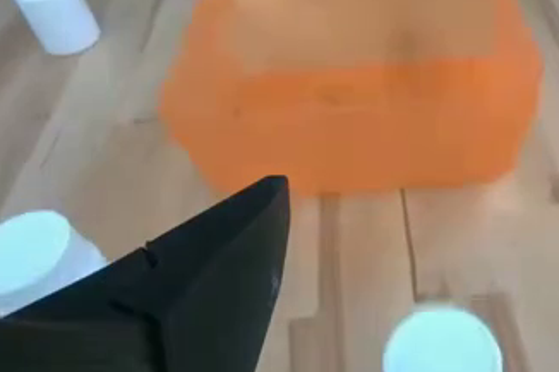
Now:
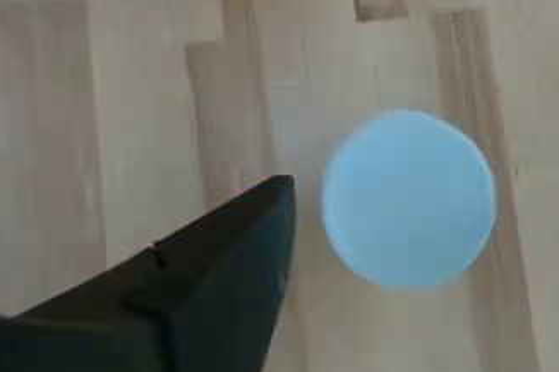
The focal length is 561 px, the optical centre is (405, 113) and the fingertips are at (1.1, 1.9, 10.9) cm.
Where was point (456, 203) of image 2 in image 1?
[470, 362]
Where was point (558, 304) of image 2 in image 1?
out of view
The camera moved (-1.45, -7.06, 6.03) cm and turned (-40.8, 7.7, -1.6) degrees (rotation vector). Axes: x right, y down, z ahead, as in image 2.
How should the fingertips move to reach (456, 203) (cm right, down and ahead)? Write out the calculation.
In image 1: (470, 362)
Lens distortion: small
With the camera's turn undone = (470, 362) rotated by (40.8, -7.7, 1.6) degrees = (389, -57)
Parallax in y = -57 − 203 = -260 px
Pixels from centre = -57 − 113 = -170 px
Depth = (focal length × move down − pixels from centre × move ahead) ÷ parallax = (561 × (-7.06) − (-170) × 6.03) ÷ (-260) = (-3960.66 − (-1025.1)) ÷ (-260) = -2935.56 ÷ (-260) = 11.3 cm
Right of the camera = (x − centre x) × depth ÷ focal length = (456 − 405) × 11.3 ÷ 561 = 1.0 cm
Down from the camera = (y − centre y) × depth ÷ focal length = (203 − 113) × 11.3 ÷ 561 = 1.8 cm
From the fingertips = (right, down, depth) − fingertips = (1.0, 1.8, 11.3) − (1.1, 1.9, 10.9) = (-0.1, -0.1, 0.4) cm
Between the fingers? yes
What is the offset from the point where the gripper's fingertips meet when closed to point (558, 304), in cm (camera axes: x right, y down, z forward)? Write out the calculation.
In image 1: out of view, so can't triangulate
Estimated depth ≈ 18.8 cm
Right of the camera = (x − centre x) × depth ÷ focal length = (558 − 405) × 18.8 ÷ 561 = 5.1 cm
Down from the camera = (y − centre y) × depth ÷ focal length = (304 − 113) × 18.8 ÷ 561 = 6.4 cm
From the fingertips = (right, down, depth) − fingertips = (5.1, 6.4, 18.8) − (1.1, 1.9, 10.9) = (4.0, 4.5, 7.9) cm
Between the fingers? no
